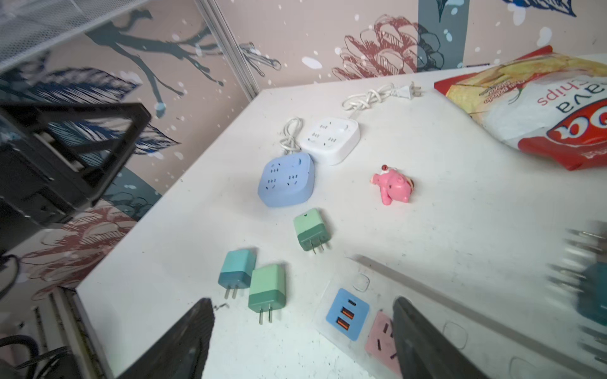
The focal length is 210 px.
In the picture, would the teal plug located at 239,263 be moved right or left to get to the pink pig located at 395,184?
right
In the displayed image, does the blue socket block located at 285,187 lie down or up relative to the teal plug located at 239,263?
up
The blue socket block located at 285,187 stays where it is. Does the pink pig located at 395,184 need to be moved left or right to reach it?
left
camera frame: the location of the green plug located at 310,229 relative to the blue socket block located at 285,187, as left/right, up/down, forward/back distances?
right by 1.6 inches, down by 2.1 inches, back by 2.6 inches
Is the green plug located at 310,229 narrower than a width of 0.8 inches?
no
